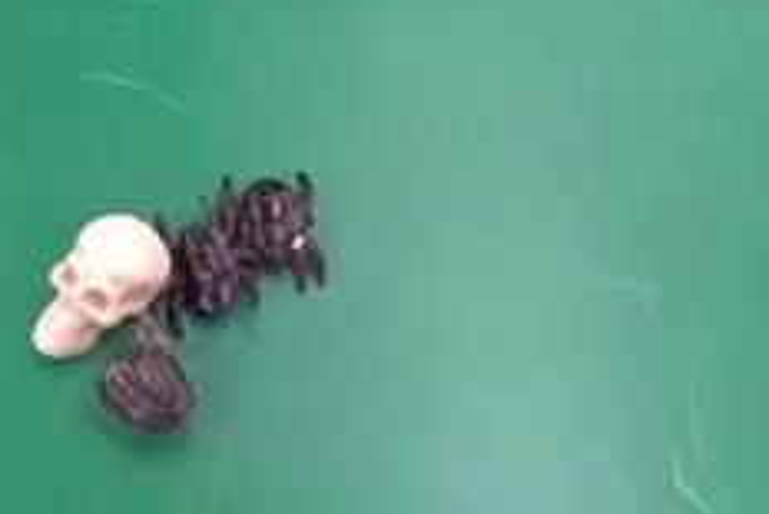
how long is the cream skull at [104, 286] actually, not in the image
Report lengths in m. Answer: 0.037 m
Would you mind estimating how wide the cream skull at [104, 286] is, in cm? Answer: 1.9 cm
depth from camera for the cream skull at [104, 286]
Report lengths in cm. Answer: 22.9 cm
